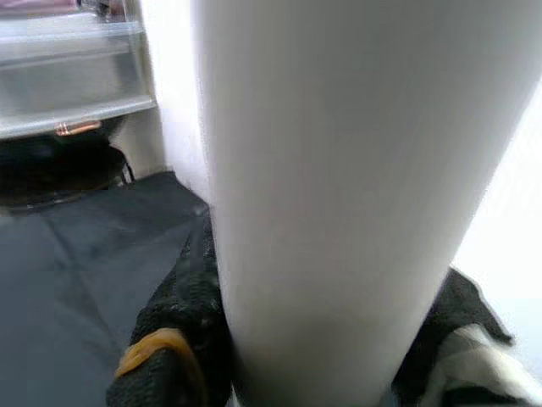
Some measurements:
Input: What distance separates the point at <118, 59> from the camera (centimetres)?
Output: From the look of it, the point at <118, 59> is 59.9 centimeters from the camera.
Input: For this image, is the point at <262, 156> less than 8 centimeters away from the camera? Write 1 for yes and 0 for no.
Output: 1
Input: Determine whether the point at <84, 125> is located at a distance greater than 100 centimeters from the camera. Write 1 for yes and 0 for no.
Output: 0
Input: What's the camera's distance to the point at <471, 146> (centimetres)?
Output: The depth of the point at <471, 146> is 4.7 centimeters.
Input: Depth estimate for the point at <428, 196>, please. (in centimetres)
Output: Looking through the camera, the point at <428, 196> is about 5.0 centimeters away.
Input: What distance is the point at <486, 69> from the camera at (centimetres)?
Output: Looking through the camera, the point at <486, 69> is about 4.2 centimeters away.
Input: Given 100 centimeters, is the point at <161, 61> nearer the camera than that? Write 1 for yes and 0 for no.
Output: 1
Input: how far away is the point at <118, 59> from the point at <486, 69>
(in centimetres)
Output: A string stretched from the point at <486, 69> to the point at <118, 59> would measure 67.0 centimeters.
